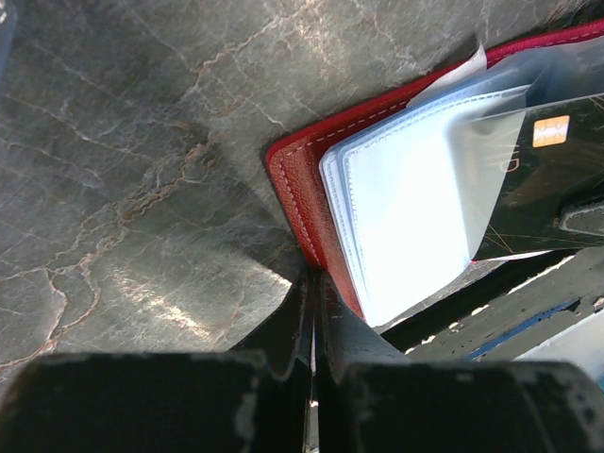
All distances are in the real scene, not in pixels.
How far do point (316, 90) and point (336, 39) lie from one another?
13 mm

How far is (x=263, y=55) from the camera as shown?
90 mm

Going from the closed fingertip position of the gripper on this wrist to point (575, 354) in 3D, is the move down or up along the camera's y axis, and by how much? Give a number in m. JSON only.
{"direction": "down", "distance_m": 0.102}

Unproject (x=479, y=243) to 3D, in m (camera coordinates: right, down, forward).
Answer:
(0.069, 0.006, 0.155)

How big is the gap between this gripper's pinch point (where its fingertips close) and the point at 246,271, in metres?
0.026

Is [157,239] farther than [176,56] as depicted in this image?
Yes

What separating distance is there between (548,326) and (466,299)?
0.355ft

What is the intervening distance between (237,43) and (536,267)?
0.205m

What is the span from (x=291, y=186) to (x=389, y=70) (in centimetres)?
4.0

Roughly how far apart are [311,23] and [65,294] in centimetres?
9.8

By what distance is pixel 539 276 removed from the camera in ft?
0.736

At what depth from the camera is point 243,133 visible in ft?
0.333

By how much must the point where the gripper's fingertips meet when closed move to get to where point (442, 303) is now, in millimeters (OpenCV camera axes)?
(71, 23, 69)

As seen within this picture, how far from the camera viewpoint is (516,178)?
0.128m

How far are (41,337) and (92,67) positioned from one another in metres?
0.087

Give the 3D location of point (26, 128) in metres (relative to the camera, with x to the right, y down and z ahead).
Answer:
(-0.055, -0.020, 0.084)

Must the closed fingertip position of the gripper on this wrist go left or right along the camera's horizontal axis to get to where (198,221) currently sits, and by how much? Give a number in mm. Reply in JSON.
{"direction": "left", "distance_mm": 33}

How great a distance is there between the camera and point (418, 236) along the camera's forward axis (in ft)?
0.459

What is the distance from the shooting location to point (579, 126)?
112mm

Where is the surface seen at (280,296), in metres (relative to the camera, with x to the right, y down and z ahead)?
(-0.008, 0.026, 0.153)

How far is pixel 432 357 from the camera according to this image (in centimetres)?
25.1

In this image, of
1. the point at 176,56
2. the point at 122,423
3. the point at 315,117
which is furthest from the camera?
the point at 315,117

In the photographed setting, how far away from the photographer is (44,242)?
0.104 m

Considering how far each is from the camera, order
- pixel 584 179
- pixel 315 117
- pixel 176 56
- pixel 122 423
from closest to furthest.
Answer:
pixel 122 423, pixel 176 56, pixel 315 117, pixel 584 179

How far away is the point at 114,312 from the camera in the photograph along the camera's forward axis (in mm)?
129

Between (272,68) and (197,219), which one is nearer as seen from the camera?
(272,68)

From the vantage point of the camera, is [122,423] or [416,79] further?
[416,79]
